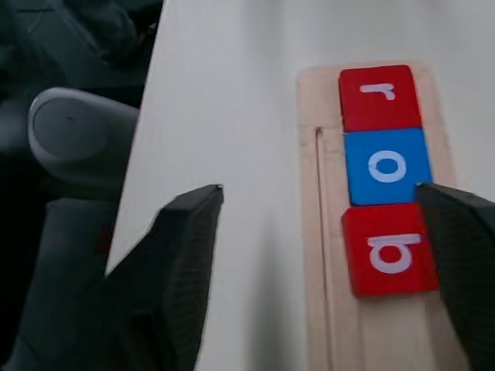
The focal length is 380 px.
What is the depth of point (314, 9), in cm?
20.7
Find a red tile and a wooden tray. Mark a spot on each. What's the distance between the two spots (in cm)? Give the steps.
Red tile: pixel (378, 94), depth ≈ 15.7 cm
Wooden tray: pixel (392, 344), depth ≈ 13.1 cm
Offset across the image ≈ 9.2 cm
Depth offset = 15.7 - 13.1 = 2.6 cm
Distance = √(offset across the image² + depth offset²) = √(9.2² + 2.6²) = 9.6 cm
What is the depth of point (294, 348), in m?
0.142
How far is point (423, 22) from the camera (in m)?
0.195
